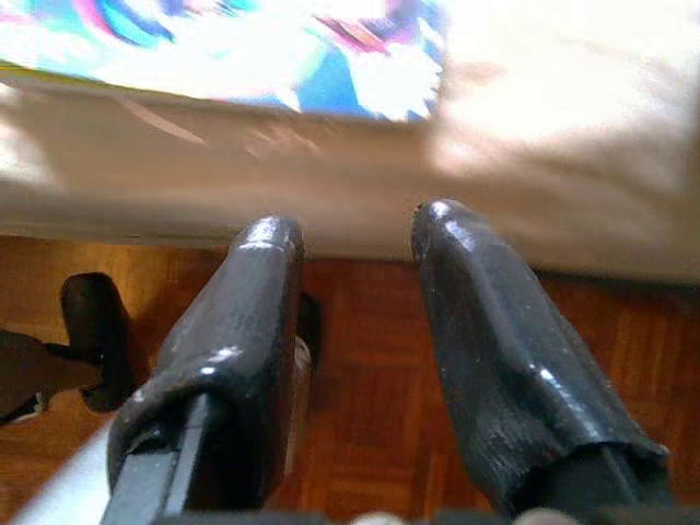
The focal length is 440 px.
[INFO] camera range gap point (354,295) over point (89,142): 48.4 centimeters
[INFO] depth order point (539,210) vs point (328,316) - farther: Point (328,316)
[INFO] camera range gap point (22,78) over point (269,479): 14.5 centimeters
[INFO] point (287,25) camera range: 20.2 centimeters
